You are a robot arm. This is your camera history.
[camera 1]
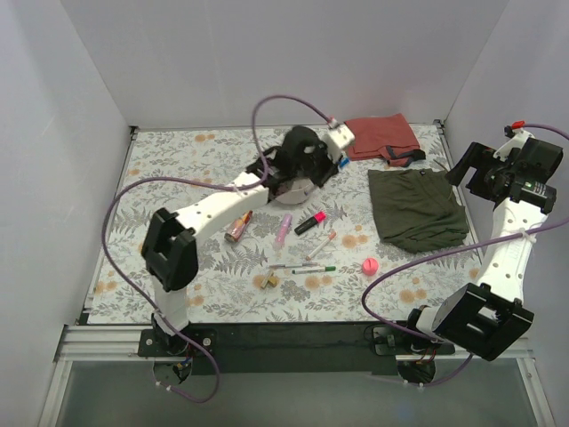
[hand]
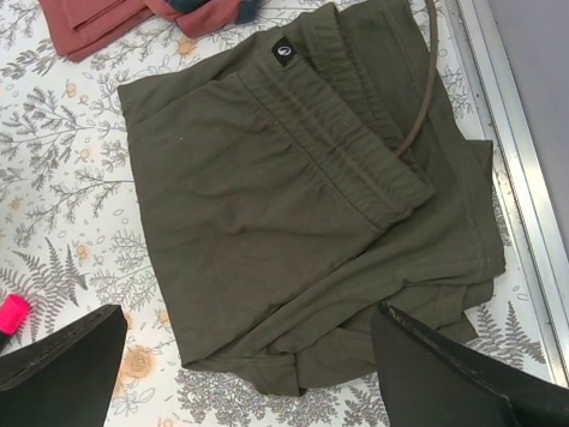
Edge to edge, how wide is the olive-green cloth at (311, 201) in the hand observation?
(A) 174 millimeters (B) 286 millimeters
(B)
